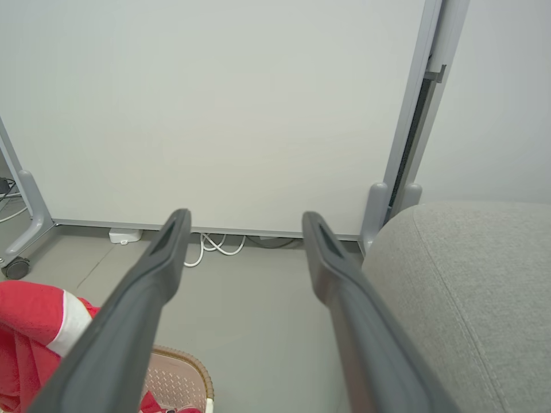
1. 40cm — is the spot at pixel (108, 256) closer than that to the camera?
no
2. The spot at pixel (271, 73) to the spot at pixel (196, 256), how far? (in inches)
~20.9in
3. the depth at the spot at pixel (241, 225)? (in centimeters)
~78.8cm
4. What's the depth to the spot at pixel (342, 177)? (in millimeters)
~698mm
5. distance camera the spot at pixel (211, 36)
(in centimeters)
~53.9cm
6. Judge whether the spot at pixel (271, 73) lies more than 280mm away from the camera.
yes
